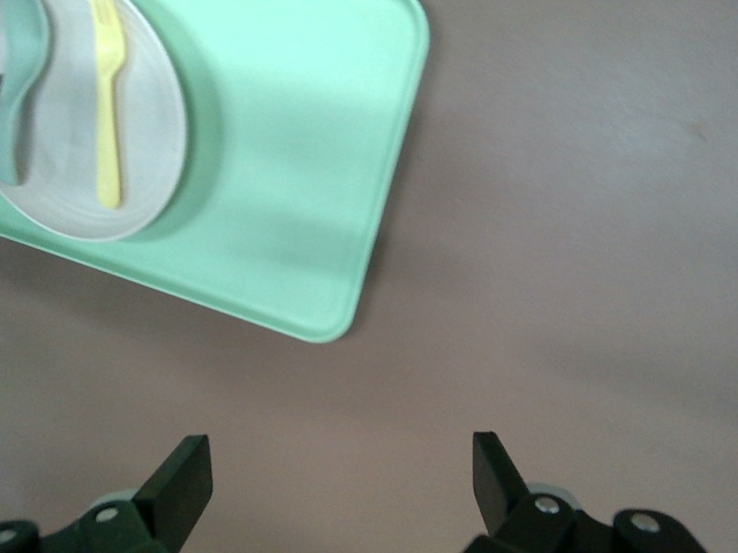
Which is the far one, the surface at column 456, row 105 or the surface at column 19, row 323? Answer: The surface at column 19, row 323.
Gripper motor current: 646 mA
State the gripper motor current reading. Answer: 646 mA
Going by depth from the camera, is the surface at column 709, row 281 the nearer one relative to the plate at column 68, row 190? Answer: Yes.
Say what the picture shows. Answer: A mint-green tray holding a pale plate with a yellow fork and a teal utensil sits on a plain surface, with black gripper parts at the bottom.
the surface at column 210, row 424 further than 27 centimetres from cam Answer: Yes.
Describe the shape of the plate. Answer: The plate is round.
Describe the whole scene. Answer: A mint-green tray with rounded corners lies at the upper left on a plain greyish-brown surface. On it is a pale plate with a yellow fork and a teal utensil, partly cut off by the photo's edge. Two black gripper fingers reach in from the bottom, and the right side of the surface is empty.
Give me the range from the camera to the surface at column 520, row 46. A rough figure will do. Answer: 28 centimetres.
